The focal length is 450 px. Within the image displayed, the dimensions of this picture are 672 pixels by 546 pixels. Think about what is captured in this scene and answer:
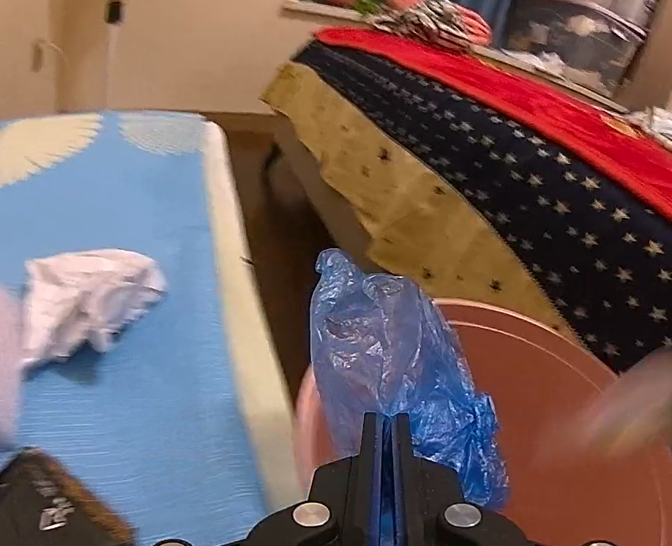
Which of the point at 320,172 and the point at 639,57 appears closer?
the point at 320,172

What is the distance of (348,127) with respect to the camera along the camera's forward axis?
2.352 ft

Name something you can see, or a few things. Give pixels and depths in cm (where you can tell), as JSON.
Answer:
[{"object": "flat black pouch", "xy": [28, 532], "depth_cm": 11.9}, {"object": "crinkled blue plastic bag", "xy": [387, 356], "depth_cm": 13.9}, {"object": "blurred clear plastic wrapper", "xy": [643, 415]}, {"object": "round pink plastic bin", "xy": [643, 495], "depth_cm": 22.5}, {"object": "star-patterned navy cover", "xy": [607, 246], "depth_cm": 29.1}, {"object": "blue patterned mat", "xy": [153, 422], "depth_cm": 18.0}]

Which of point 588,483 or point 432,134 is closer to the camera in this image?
point 588,483

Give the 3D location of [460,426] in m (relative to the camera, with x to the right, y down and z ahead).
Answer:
(0.039, 0.049, 0.135)

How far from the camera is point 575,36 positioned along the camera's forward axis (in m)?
1.792

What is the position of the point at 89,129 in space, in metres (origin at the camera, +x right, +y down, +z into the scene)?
(-0.283, -0.167, 0.443)

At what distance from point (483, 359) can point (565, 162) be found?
180 millimetres

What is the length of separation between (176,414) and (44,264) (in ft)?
0.427

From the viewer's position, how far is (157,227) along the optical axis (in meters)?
0.310

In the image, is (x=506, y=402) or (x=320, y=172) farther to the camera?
(x=320, y=172)

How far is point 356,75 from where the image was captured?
0.717 metres

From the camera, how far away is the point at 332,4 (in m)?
1.591

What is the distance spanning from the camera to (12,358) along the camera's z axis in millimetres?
175

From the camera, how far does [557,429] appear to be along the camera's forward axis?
30.7cm

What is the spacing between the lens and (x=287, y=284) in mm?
941

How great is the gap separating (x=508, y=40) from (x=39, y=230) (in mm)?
2608

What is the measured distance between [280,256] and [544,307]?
29.05 inches
